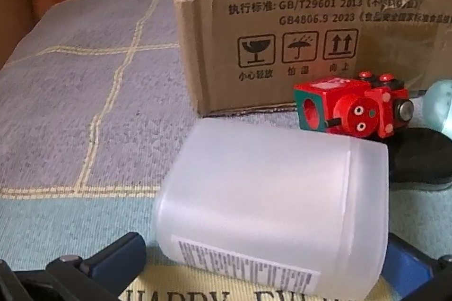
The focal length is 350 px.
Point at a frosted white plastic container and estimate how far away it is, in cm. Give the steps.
Location: (275, 209)
Endpoints: (161, 186), (388, 227)
Apparent span = √((388 − 161)² + (227 − 186)²) = 231 px
True span ≈ 8.2 cm
Depth = focal length × true span ÷ apparent span = 350 × 8.2 ÷ 231 = 12.4 cm
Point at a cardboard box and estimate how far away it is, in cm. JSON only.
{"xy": [360, 44], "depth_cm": 19.2}
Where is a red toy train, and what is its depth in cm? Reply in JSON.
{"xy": [353, 110], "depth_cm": 16.1}
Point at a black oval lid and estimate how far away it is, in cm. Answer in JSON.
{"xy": [426, 157], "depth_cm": 17.6}
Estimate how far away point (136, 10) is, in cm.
32.7
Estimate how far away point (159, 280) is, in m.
0.140
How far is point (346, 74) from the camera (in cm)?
20.5
